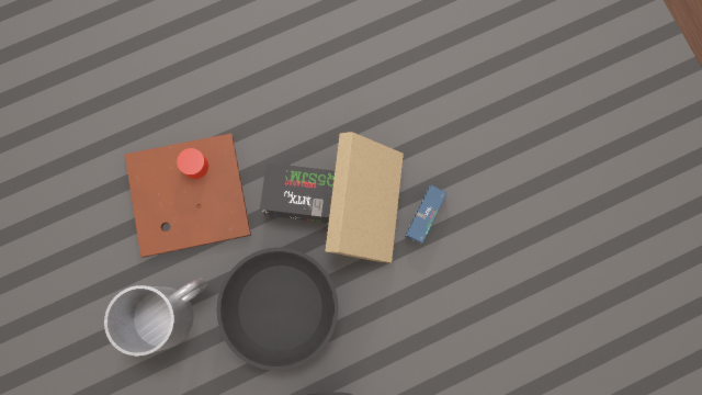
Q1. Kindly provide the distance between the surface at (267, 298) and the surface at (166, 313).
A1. around 5 inches

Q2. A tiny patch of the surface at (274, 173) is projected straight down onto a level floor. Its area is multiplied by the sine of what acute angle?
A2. around 90 deg

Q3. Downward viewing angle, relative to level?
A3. around 81 deg

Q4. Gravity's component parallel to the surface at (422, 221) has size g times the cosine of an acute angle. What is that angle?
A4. around 90 deg

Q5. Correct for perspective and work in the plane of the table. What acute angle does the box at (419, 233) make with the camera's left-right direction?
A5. around 63 deg

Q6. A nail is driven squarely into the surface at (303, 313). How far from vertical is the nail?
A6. around 0 deg

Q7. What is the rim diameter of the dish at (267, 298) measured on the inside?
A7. around 5 inches

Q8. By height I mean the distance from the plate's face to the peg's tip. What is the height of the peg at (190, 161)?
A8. around 1 inch

